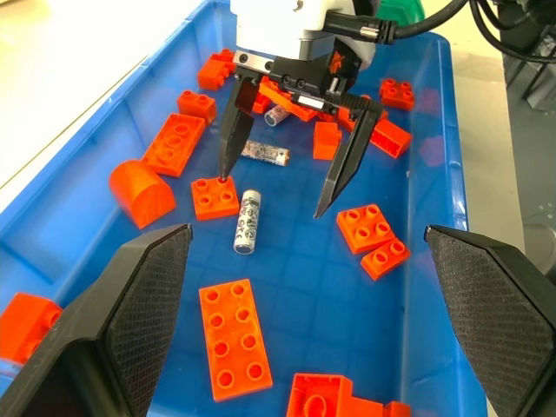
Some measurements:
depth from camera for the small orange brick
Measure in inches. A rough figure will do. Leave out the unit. 10
